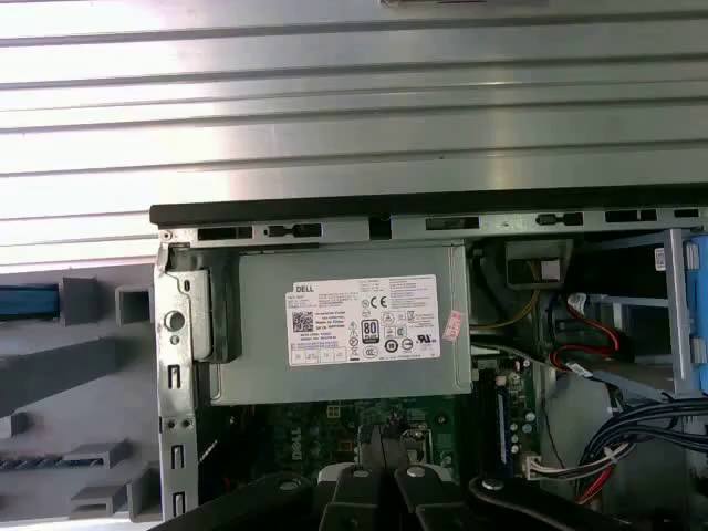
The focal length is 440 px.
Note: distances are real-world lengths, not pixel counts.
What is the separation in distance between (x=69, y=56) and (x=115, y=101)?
5.7 cm

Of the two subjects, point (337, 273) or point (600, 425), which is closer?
point (337, 273)

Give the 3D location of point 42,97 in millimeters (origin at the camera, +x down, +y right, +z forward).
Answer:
(-152, -274, 381)

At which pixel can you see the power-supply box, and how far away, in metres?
(343, 321), 0.222 metres

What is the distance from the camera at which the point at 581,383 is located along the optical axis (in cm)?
36.9

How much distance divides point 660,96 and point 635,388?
0.935 feet

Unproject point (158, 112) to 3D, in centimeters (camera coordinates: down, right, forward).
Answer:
(-13.9, -17.2, 38.2)

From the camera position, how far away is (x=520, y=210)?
216 millimetres

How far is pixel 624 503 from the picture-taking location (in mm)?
370

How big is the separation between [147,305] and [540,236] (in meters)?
0.297

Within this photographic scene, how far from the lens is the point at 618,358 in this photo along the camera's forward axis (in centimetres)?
29.4

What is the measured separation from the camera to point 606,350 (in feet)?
0.981

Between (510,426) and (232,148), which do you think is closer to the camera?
(510,426)

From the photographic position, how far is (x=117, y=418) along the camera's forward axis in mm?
367

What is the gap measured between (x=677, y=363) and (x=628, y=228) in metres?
0.072

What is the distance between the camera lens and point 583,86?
390 mm

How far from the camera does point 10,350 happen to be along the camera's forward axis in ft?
1.192
